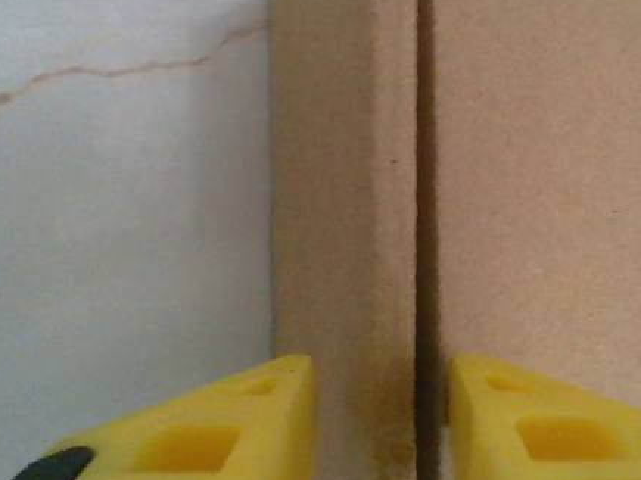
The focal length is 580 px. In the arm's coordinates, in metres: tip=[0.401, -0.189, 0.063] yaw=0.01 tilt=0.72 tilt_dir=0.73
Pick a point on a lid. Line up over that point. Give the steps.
Lid: pixel (621, 199)
Going straight down, the gripper lands at: (380, 383)
Offset right in the picture ≈ 0.051 m
Offset up in the picture ≈ 0.027 m
Picture right, in the arm's axes = (cos(yaw), sin(yaw)) = (cos(0.01), sin(0.01)) = (1.000, 0.010)
Picture up, in the arm's axes = (-sin(yaw), cos(yaw)) = (-0.010, 1.000)
Move = offset right * picture right + offset up * picture up = 0.051 * (1.000, 0.010) + 0.027 * (-0.010, 1.000) = (0.051, 0.028) m
New position = tip + move = (0.401, -0.189) + (0.051, 0.028) = (0.452, -0.161) m
Distance to move = sqrt(0.051^2 + 0.028^2) = 0.058 m
Lined up before the move (within 0.02 m)? 0.058 >= 0.02, so no
